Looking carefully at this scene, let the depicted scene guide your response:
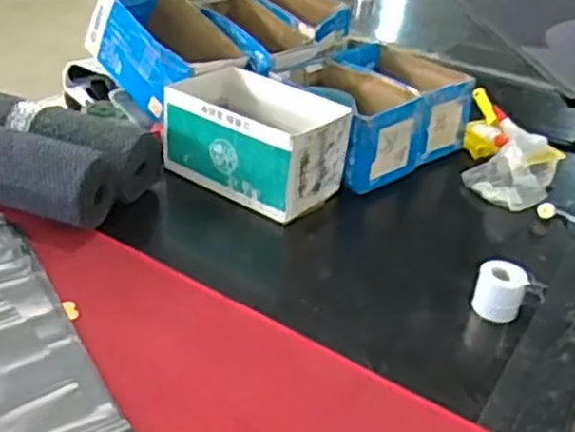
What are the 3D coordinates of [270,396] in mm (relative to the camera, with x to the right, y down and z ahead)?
(-20, 214, 890)

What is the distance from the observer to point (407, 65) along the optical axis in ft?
4.99

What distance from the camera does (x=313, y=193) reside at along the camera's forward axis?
1.25 metres

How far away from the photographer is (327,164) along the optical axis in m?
1.23

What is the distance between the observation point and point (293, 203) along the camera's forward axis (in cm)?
120.9

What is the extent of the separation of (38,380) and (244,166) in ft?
1.59

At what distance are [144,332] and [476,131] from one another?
0.81 meters

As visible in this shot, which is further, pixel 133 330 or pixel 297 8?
pixel 297 8

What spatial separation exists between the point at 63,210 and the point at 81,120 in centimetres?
19.9

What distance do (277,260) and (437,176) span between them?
37.5cm

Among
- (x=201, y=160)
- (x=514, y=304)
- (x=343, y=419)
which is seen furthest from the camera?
(x=201, y=160)

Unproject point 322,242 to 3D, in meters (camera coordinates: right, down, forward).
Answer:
(0.055, 0.041, 1.182)

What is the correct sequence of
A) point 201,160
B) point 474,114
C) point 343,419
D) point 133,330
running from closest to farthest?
1. point 343,419
2. point 133,330
3. point 201,160
4. point 474,114

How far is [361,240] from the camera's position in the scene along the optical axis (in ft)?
4.13

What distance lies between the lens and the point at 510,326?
3.583 ft

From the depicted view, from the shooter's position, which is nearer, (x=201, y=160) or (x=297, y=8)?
(x=201, y=160)

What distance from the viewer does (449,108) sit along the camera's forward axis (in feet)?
4.55

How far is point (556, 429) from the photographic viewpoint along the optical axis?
90.8cm

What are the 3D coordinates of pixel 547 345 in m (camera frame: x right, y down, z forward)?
(0.351, 0.175, 1.030)

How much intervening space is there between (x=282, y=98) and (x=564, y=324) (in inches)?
22.64

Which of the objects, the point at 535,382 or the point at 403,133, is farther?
the point at 403,133

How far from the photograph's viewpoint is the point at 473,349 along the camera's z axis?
1109 millimetres

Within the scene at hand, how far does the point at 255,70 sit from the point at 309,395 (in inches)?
26.29
